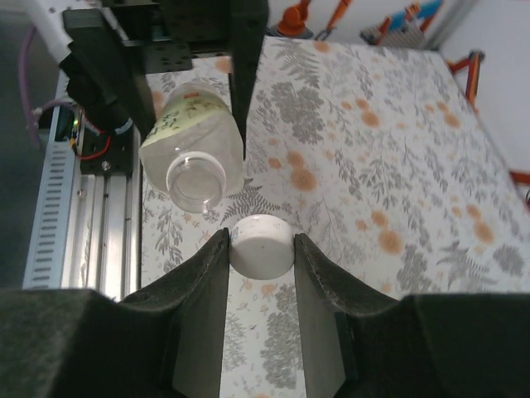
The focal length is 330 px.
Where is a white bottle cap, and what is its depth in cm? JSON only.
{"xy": [262, 240], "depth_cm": 13.5}
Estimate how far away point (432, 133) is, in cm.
67.3
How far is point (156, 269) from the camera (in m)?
0.429
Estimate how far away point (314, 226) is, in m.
0.510
